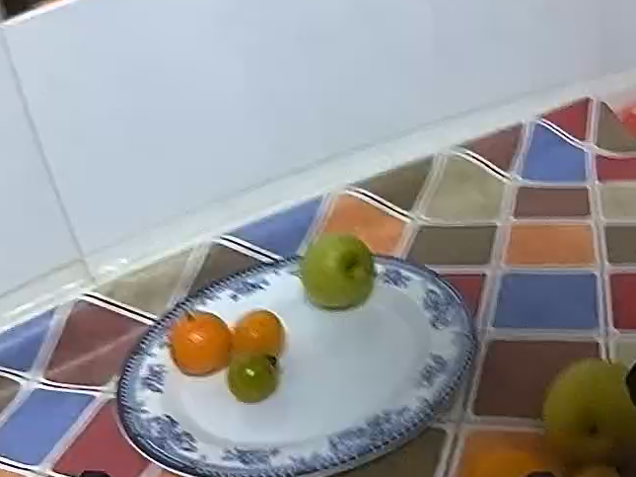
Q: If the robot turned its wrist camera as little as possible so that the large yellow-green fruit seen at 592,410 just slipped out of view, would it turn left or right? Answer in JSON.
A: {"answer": "left"}
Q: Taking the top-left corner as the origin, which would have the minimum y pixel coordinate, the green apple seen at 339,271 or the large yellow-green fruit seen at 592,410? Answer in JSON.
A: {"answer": "the green apple"}
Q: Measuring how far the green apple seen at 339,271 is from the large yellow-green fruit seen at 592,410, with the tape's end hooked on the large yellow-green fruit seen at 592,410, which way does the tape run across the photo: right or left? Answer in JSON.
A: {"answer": "left"}
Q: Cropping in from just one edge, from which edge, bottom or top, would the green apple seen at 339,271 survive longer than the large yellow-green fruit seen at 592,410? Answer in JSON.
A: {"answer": "bottom"}
